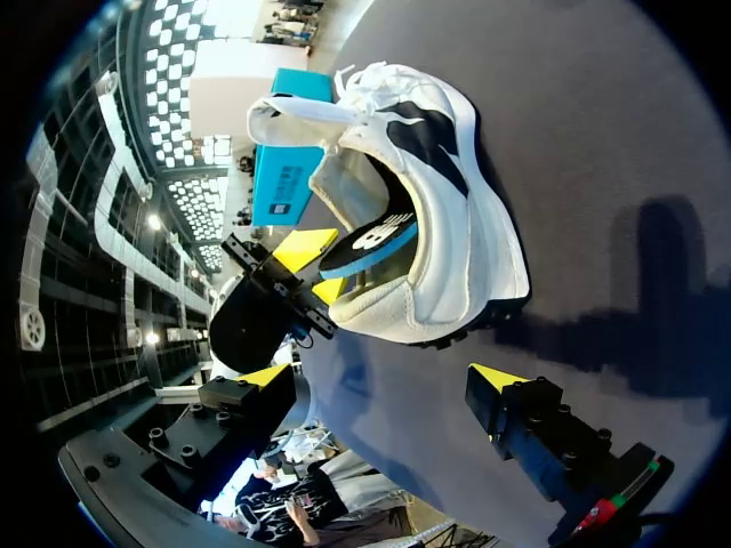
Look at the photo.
Would you say the surface at <322, 356> lies more than 83 cm from where the camera is?
no

Quick sanity check: the shoe at <457, 218> more than 27 cm out from the camera?
no

Need the farther of the blue insole at <371, 244> and the surface at <215, 180> from the camera.
surface at <215, 180>

I need the actual distance from the shoe at <457, 218> to the surface at <515, 266>, not the on-screen one. In centimetres, please. No need to be exact. Digits only.
6

